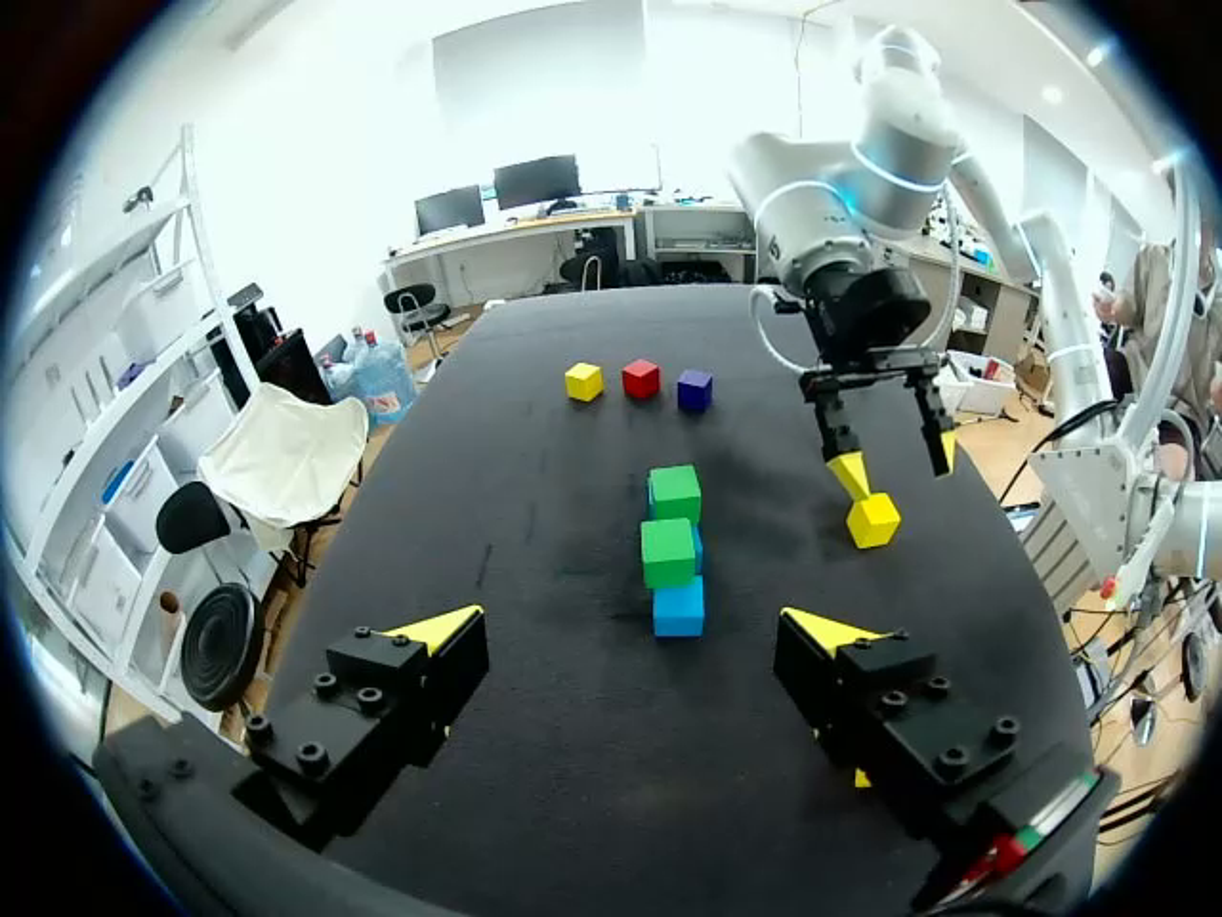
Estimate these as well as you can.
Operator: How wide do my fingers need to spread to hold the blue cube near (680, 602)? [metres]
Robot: It measures about 0.030 m.
